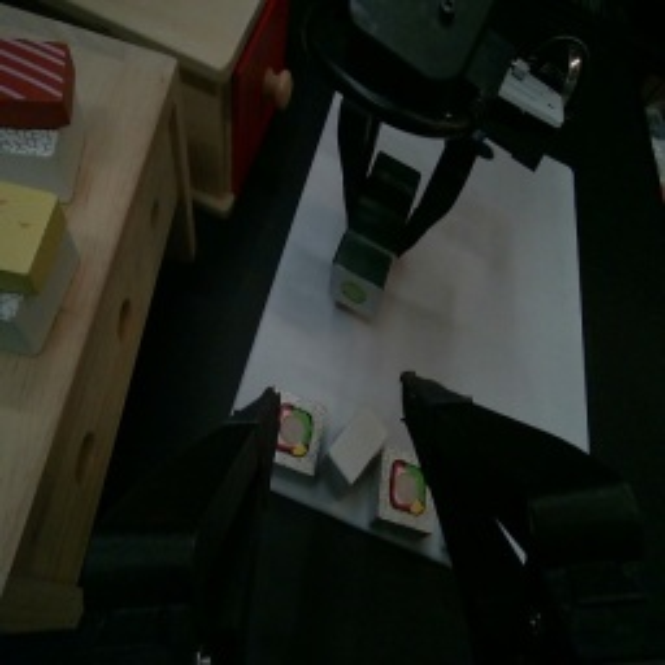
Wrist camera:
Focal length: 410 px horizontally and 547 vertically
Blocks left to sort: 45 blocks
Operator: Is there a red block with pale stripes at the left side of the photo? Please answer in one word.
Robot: Yes
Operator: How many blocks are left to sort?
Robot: 45 blocks
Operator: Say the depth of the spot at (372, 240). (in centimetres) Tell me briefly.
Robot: Close to 27.8 cm.
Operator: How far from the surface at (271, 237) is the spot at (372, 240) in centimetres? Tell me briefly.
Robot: Just about 9.0 cm.
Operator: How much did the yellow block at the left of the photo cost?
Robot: The price of the yellow block cannot be determined from the photo.
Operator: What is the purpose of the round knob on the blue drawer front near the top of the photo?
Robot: The drawer front with the round knob is red rather than blue, and the knob appears to be for pulling it open.
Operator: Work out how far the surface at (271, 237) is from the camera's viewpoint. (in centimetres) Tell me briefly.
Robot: It's about 32.5 cm away.
